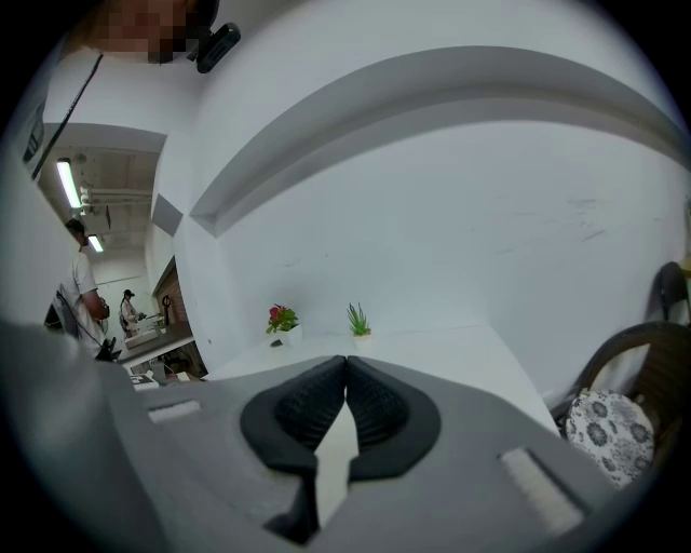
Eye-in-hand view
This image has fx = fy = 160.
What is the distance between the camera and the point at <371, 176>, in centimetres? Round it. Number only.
44

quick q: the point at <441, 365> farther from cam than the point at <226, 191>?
no

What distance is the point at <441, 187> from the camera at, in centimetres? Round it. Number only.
37

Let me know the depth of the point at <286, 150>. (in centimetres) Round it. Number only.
53

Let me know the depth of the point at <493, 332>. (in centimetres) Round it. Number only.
33

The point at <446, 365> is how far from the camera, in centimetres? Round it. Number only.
29

